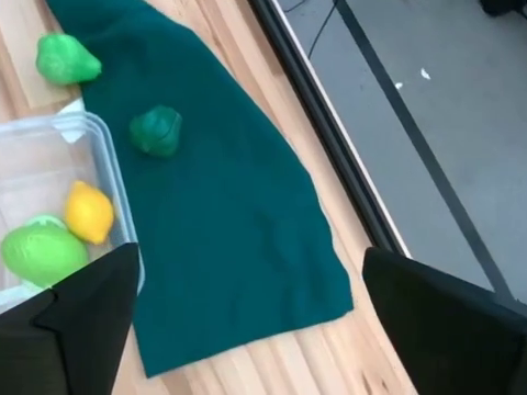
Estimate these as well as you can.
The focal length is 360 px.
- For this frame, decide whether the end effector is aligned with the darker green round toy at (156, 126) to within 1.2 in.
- no
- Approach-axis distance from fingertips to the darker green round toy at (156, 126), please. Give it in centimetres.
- 25.6 cm
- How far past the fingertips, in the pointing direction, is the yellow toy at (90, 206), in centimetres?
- 19.8 cm
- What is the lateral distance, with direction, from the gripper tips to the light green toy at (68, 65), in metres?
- 0.155 m to the left
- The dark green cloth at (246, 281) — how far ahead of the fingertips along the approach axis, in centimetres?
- 21.8 cm
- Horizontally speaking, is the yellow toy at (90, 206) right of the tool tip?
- no
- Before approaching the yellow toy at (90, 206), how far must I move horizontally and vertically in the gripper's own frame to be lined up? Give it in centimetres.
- 12.1 cm to the left, 6.1 cm down
